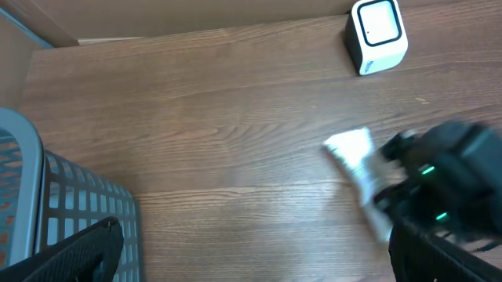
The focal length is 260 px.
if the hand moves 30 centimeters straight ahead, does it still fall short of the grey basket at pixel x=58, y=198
no
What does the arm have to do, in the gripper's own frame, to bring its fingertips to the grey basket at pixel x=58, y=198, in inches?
Go 8.2 inches to the left, 4.0 inches down and 5.7 inches forward.
